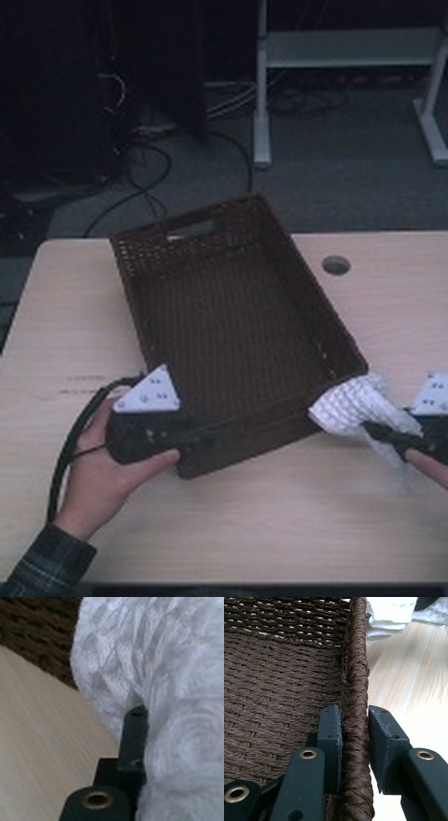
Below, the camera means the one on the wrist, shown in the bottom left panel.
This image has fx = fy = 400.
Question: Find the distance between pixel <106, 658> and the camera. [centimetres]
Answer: 10.5 cm

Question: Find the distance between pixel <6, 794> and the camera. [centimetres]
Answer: 20.3 cm

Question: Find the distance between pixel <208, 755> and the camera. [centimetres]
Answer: 6.4 cm

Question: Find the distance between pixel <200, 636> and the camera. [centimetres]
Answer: 7.3 cm

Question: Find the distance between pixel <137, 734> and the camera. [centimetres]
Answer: 9.4 cm

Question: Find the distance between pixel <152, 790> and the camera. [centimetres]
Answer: 6.8 cm

